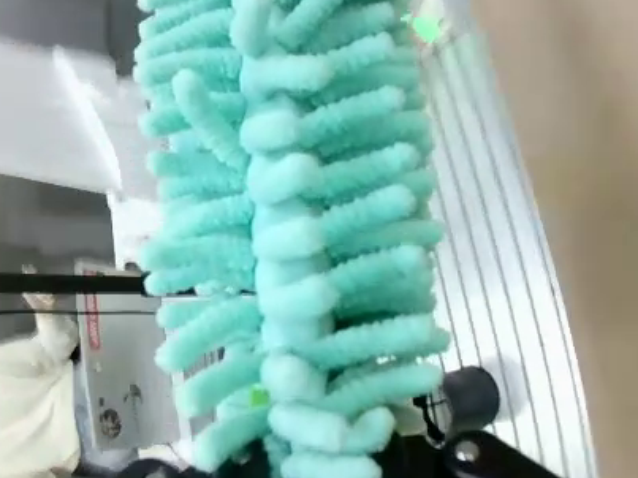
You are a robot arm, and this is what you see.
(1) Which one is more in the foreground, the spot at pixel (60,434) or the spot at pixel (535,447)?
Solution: spot at pixel (535,447)
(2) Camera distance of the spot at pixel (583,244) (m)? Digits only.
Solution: 0.435
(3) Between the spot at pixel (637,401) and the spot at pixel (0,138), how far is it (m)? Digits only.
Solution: 0.779
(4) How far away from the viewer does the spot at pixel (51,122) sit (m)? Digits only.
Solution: 0.795
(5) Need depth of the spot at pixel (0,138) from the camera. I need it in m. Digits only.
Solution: 0.672
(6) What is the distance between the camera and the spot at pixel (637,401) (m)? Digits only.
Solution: 0.388
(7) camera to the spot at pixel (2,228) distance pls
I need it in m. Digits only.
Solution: 2.450
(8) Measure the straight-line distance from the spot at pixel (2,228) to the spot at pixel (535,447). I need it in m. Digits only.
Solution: 2.580
